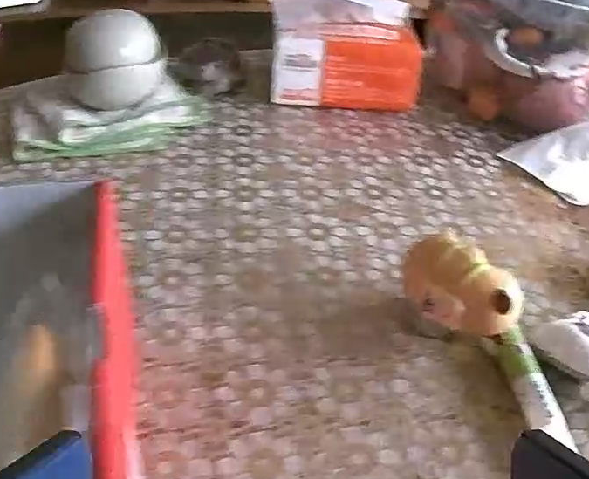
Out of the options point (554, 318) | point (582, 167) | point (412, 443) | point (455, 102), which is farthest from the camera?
point (455, 102)

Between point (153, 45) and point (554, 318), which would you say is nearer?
point (554, 318)

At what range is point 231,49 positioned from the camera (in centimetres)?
60.6

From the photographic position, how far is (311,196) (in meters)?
0.489

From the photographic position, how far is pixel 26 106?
56.3 centimetres

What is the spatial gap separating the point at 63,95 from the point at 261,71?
0.195 meters

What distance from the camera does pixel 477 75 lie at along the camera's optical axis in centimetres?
58.5

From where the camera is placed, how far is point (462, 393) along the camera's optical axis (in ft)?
1.171

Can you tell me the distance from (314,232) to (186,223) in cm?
9.0

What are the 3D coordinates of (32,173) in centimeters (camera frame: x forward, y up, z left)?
(49.9, 5.5, 21.1)

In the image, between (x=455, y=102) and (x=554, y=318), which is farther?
(x=455, y=102)

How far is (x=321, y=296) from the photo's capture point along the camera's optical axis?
0.411 meters

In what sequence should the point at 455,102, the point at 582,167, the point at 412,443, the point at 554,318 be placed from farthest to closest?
the point at 455,102 > the point at 582,167 > the point at 554,318 > the point at 412,443

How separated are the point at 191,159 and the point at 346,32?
17.7 cm

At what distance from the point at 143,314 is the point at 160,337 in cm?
2.2

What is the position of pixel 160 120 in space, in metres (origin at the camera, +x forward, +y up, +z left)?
(0.547, 0.102, 0.115)

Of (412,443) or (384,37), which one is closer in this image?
(412,443)

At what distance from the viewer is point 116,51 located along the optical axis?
51.8 cm

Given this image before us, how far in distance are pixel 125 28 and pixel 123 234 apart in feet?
0.634

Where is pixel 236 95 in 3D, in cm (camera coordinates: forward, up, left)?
(60.3, 13.5, 5.4)

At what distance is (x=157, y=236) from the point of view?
445 mm

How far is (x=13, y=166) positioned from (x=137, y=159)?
106 mm

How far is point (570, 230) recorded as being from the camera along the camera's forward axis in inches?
18.90
